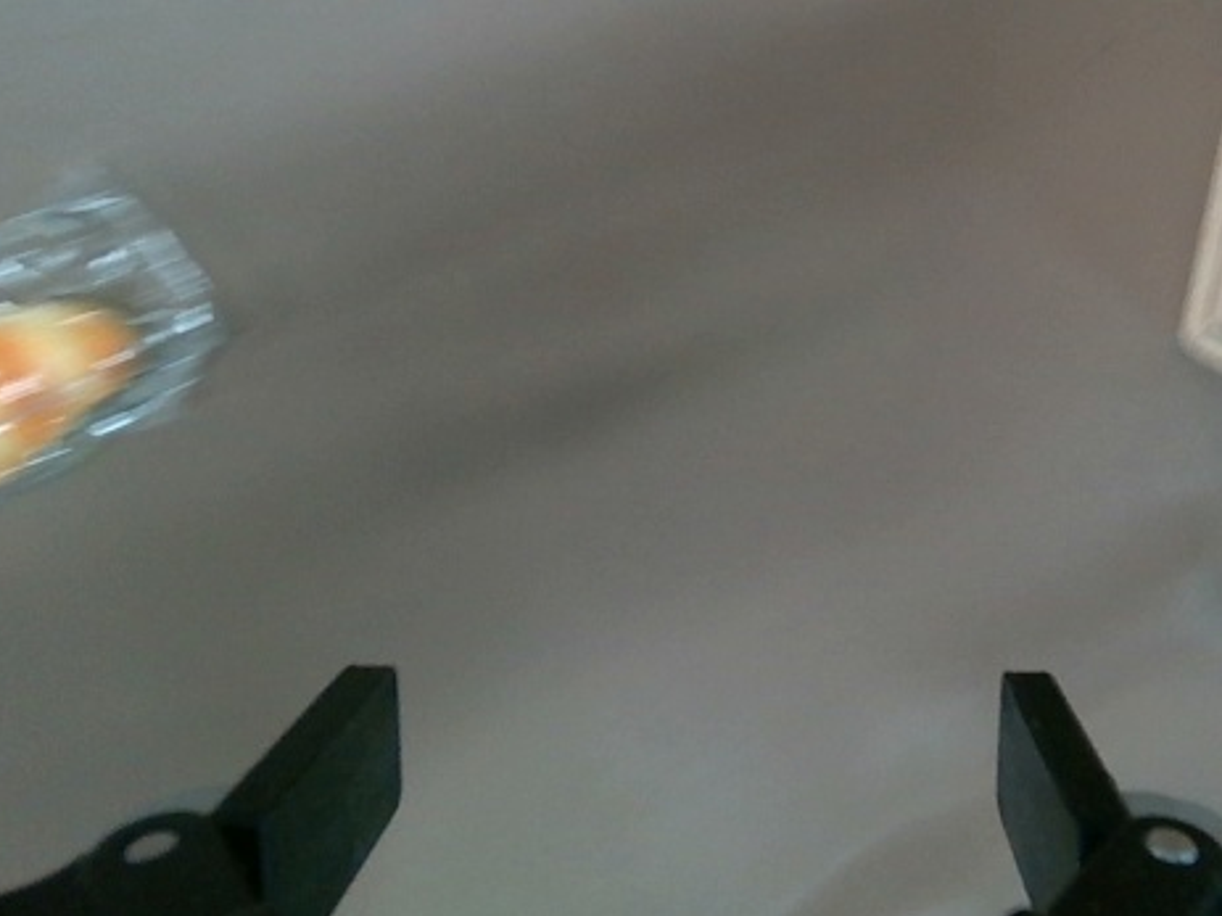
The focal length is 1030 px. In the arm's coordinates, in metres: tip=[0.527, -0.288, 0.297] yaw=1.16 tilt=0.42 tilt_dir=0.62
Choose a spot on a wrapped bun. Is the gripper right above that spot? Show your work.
Wrapped bun: pixel (25, 386)
Spot straight below the gripper: (476, 191)
Gap right in the picture ≈ -0.165 m
Gap up in the picture ≈ -0.048 m
Picture right, in the arm's axes = (cos(yaw), sin(yaw)) = (cos(1.16), sin(1.16)) = (0.399, 0.917)
Picture up, in the arm's axes = (-sin(yaw), cos(yaw)) = (-0.917, 0.399)
Move = gap right × picture right + gap up × picture up = -0.165 × (0.399, 0.917) + (-0.048) × (-0.917, 0.399) = (-0.022, -0.170) m
Goal = tip + move = (0.527, -0.288) + (-0.022, -0.170) = (0.505, -0.458) m
Distance to move = √((-0.022)² + (-0.170)²) = 0.171 m
Lined up (within 0.02 m)? 0.171 ≥ 0.02, so no
